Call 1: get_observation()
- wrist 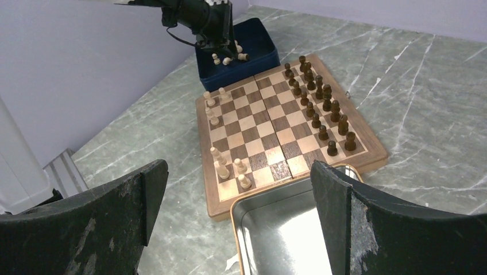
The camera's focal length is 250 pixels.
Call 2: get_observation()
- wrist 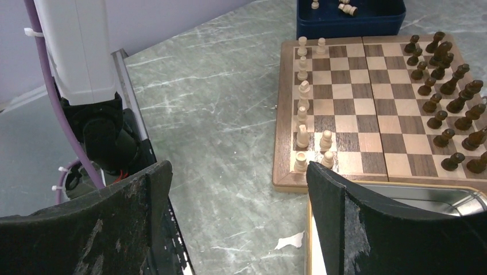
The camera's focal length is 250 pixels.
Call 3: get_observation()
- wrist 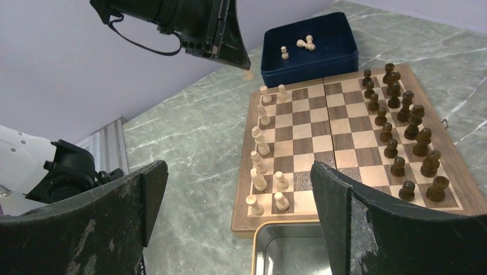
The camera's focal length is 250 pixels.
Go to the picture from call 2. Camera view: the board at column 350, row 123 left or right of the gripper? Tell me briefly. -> Right, I think.
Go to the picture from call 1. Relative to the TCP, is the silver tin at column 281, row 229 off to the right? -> yep
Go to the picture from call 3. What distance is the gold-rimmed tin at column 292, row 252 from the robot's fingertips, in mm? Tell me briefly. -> 211mm away.
